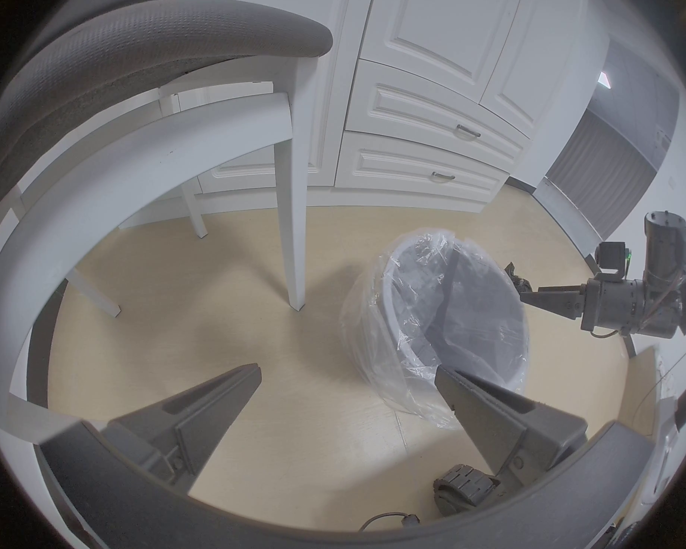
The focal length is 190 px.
What margin of depth does the spot at column 380, row 357 have over the spot at column 258, row 106? Answer in a sentence.
The distance from the camera to the spot at column 380, row 357 exceeds that to the spot at column 258, row 106 by 7.9 cm.
What margin of depth does the spot at column 340, row 173 have over the spot at column 197, row 342? Answer in a sentence.
The distance from the camera to the spot at column 340, row 173 exceeds that to the spot at column 197, row 342 by 20.9 cm.
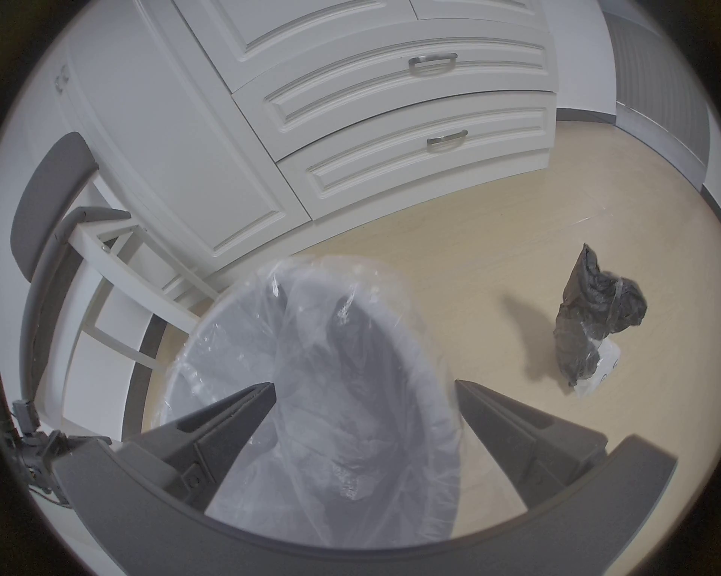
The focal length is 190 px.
What margin of depth does the spot at column 373, row 238 have over the spot at column 470, row 417? Answer in a sentence.
The distance from the camera to the spot at column 373, row 238 exceeds that to the spot at column 470, row 417 by 43.8 cm.
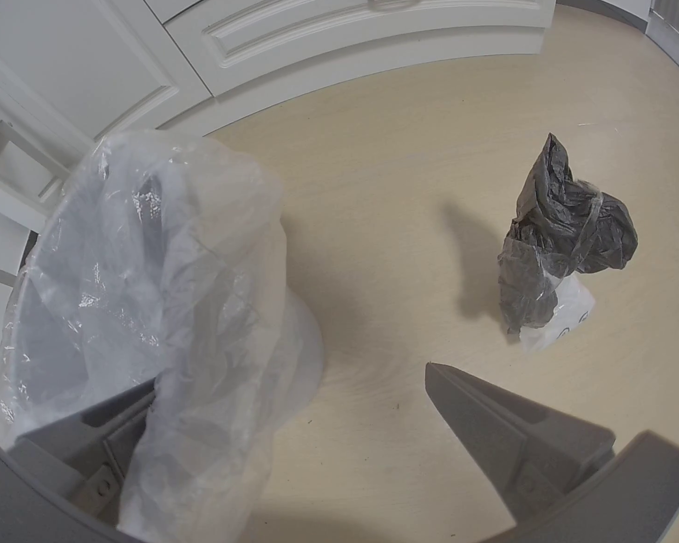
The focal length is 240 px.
What margin of depth does the spot at column 272, row 79 have over the spot at column 493, row 242? Answer in a sentence.
The distance from the camera to the spot at column 272, row 79 exceeds that to the spot at column 493, row 242 by 10.6 cm.
